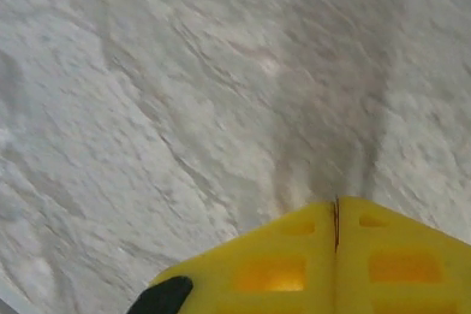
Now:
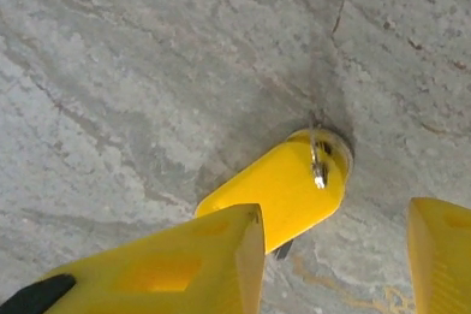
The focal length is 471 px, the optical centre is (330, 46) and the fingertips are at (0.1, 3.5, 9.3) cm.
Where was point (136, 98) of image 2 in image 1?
[253, 167]
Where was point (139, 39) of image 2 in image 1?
[269, 118]
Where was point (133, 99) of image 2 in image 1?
[250, 168]
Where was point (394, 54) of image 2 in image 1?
out of view
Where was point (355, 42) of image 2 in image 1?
out of view
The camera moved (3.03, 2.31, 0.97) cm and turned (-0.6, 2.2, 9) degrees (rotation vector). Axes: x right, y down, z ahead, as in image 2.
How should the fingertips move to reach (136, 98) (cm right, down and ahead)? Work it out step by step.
Match in image 1: (253, 167)
Lens distortion: small
Without the rotation = (253, 167) rotated by (0.6, -2.2, -9) degrees = (254, 175)
Shift in x = 254 − 136 = 118 px
Pixels from centre = 254 − 330 = -76 px
Depth = (focal length × move right − pixels from centre × move ahead) / shift = (471 × 3.03 − (-76) × 0.97) / 118 = (1427.13 − (-73.72)) / 118 = 1500.85 / 118 = 12.7 cm
Right of the camera = (x − centre x) × depth / focal length = (136 − 330) × 12.7 / 471 = -5.2 cm
Down from the camera = (y − centre y) × depth / focal length = (98 − 46) × 12.7 / 471 = 1.4 cm
From the fingertips = (right, down, depth) − fingertips = (-5.2, 1.4, 12.7) − (0.1, 3.5, 9.3) = (-5.3, -2.1, 3.4) cm
Between the fingers? no
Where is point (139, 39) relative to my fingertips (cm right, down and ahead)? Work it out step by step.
Match in image 1: (269, 118)
Lens distortion: small
Without the rotation = (269, 118) rotated by (0.6, -2.2, -9) degrees = (262, 123)
Shift in x = 262 − 139 = 123 px
Pixels from centre = 262 − 330 = -68 px
Depth = (focal length × move right − pixels from centre × move ahead) / shift = (471 × 3.03 − (-68) × 0.97) / 123 = (1427.13 − (-65.96)) / 123 = 1493.09 / 123 = 12.1 cm
Right of the camera = (x − centre x) × depth / focal length = (139 − 330) × 12.1 / 471 = -4.9 cm
Down from the camera = (y − centre y) × depth / focal length = (39 − 46) × 12.1 / 471 = -0.2 cm
From the fingertips = (right, down, depth) − fingertips = (-4.9, -0.2, 12.1) − (0.1, 3.5, 9.3) = (-5.0, -3.7, 2.8) cm
Between the fingers? no
